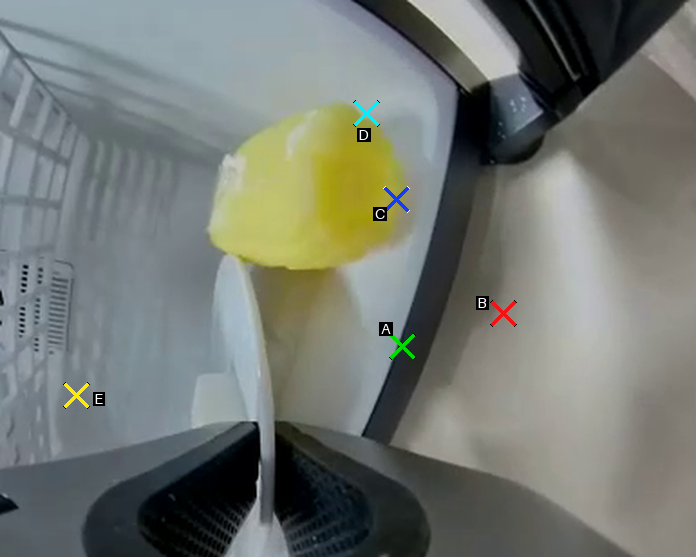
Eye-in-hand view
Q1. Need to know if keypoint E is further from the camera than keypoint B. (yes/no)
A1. yes

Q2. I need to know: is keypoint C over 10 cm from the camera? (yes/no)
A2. no

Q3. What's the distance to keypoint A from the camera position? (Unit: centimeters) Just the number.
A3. 9.8

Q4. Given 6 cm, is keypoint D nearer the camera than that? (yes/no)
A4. no

